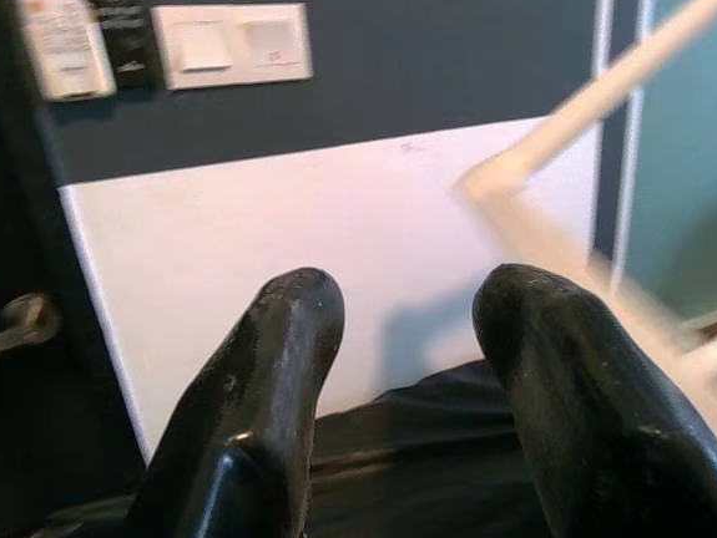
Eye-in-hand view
Input: For this image, determine the depth of the point at x=81, y=321. Round it. Tell me briefly.
Output: Close to 0.60 m.
Input: depth of the point at x=287, y=203
Round it. Tell me briefly.
Output: Somewhere near 0.64 m.
Input: Tell me the distance from the viewpoint to the point at x=84, y=361. Round it. Answer in a sentence.
Output: The depth is 0.63 m.
Input: Is the point at x=632, y=361 out past 0.2 m from the camera? Reply YES or NO.
Output: NO.
